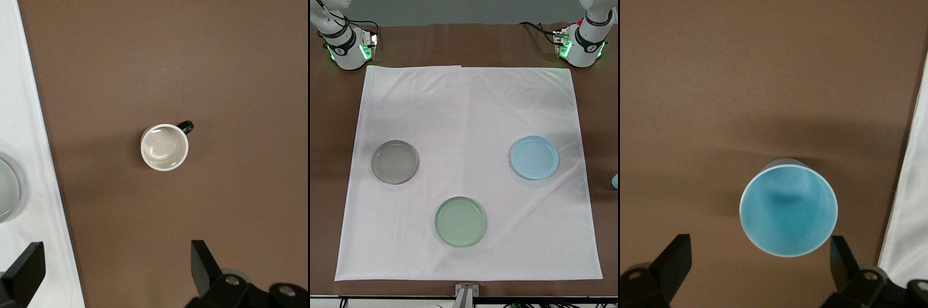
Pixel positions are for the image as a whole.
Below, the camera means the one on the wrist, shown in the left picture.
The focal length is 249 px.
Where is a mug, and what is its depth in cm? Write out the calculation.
Position in the image: (164, 148)
Opposite edges: (165, 124), (171, 170)
Size in the image = sqrt((171 - 165)**2 + (170 - 124)**2) = 46 px
Real size ~ 10.2 cm
Distance = focal length * real size / size in the image = 249 * 10.2 / 46 = 55.2 cm
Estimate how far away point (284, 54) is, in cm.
54.3
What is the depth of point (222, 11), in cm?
52.3
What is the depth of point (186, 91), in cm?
55.7
